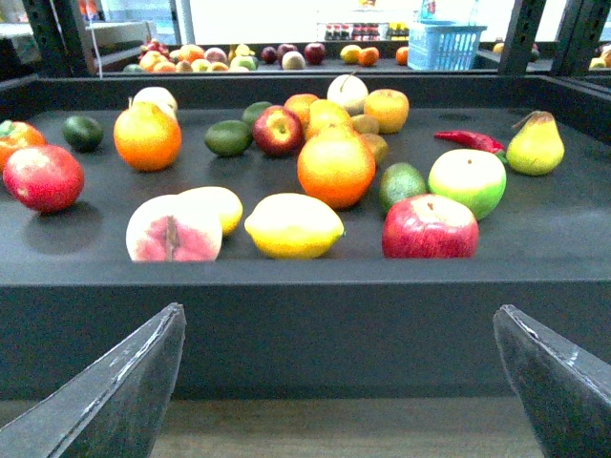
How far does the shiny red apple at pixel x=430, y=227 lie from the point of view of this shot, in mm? 301 mm
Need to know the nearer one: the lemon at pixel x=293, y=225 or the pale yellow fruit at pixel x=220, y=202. the lemon
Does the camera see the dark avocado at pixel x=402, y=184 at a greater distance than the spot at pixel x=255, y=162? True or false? false
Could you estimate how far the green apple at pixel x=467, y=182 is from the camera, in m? 0.407 m
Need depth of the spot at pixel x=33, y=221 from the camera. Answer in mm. 436 mm
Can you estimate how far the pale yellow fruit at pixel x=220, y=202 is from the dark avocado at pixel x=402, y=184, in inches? 8.0 in
